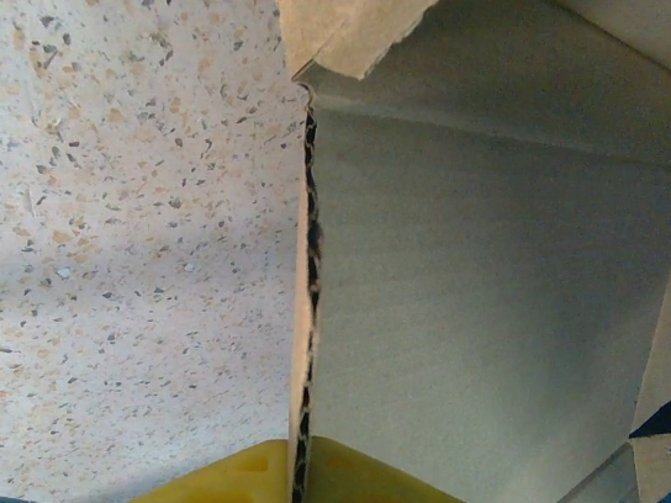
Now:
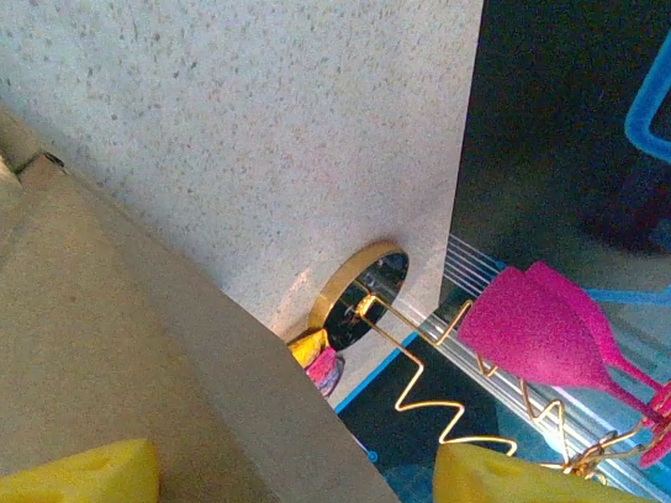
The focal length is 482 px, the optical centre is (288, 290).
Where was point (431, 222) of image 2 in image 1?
out of view
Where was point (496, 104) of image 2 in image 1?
out of view
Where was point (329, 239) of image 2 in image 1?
out of view
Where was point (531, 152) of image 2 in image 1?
out of view
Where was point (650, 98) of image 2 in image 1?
out of view
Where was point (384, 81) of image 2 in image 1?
out of view
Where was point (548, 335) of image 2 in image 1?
out of view
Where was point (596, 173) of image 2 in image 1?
out of view
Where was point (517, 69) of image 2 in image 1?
out of view
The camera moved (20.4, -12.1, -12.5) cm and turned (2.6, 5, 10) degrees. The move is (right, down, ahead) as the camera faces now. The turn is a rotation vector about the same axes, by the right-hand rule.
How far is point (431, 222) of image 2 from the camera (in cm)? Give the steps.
Same point in image 1: out of view, so can't triangulate
Estimated depth: about 61.8 cm
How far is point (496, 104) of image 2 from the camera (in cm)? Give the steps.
Same point in image 1: out of view, so can't triangulate
Estimated depth: about 46.9 cm
